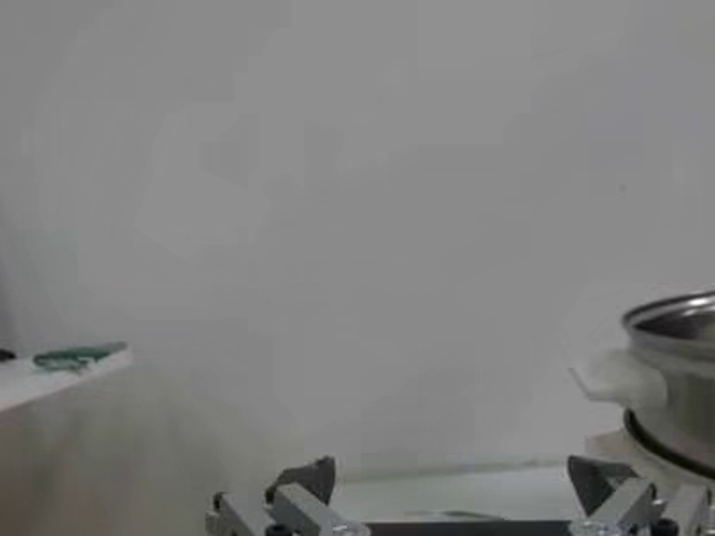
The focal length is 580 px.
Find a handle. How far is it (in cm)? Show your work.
Position in the image: (616, 379)
Edge pixels: (576, 378), (664, 378)
Span in pixels = 664 − 576 = 88 px
Real span ≈ 5.5 cm
Distance from the camera = focal length × real span ÷ span in pixels = 580 × 5.5 ÷ 88 = 36.2 cm
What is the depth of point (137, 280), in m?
0.738
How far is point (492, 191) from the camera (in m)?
0.680
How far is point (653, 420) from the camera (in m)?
0.360
